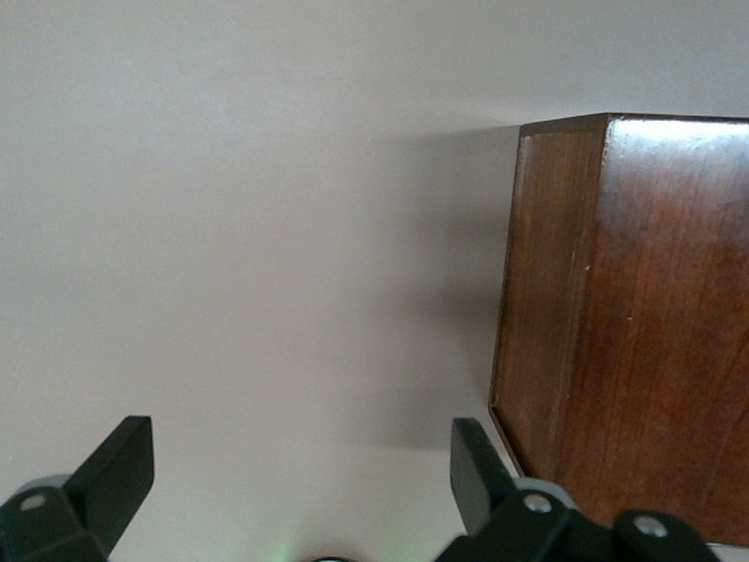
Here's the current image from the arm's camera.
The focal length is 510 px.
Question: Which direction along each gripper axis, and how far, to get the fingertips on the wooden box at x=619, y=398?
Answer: Right by 236 mm, down by 73 mm, forward by 229 mm.

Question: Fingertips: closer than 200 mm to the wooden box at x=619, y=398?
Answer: No.

